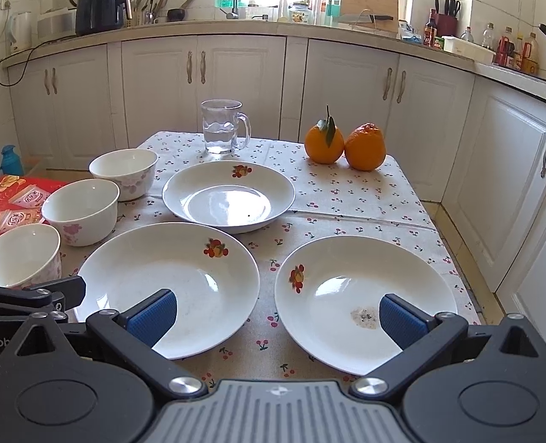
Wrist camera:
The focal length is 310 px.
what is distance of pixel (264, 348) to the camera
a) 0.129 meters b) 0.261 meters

b

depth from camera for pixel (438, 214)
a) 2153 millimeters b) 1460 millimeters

b

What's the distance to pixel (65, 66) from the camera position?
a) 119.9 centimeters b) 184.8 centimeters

a

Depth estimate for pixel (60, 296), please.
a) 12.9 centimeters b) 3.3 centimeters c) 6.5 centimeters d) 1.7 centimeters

a

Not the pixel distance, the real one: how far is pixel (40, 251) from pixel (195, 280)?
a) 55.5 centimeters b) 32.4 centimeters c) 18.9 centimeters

c

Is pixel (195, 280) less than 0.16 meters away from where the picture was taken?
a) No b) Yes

a

